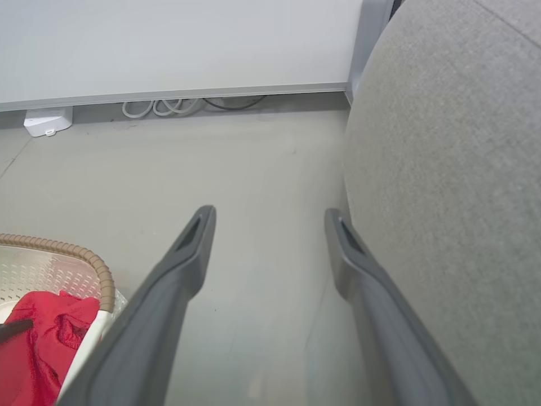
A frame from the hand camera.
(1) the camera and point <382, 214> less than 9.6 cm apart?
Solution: No.
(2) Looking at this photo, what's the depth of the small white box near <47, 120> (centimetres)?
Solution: 60.3 cm.
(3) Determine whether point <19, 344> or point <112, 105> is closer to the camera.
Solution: Point <19, 344>.
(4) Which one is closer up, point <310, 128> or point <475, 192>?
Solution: Point <475, 192>.
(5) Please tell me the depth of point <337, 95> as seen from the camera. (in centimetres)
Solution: 67.9 cm.
